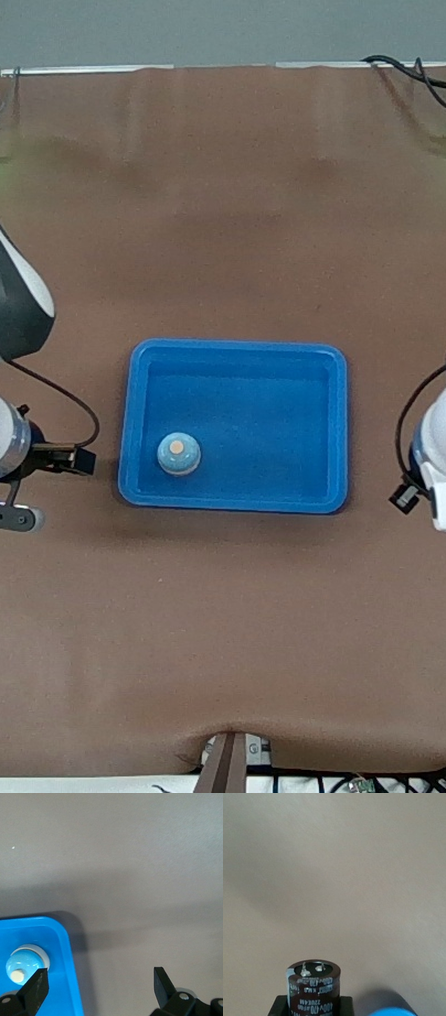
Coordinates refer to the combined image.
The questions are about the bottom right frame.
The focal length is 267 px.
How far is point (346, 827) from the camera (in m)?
0.286
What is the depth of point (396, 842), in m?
0.284
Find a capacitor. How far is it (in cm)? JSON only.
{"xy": [313, 1006], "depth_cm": 14.2}
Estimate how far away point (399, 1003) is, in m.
0.312
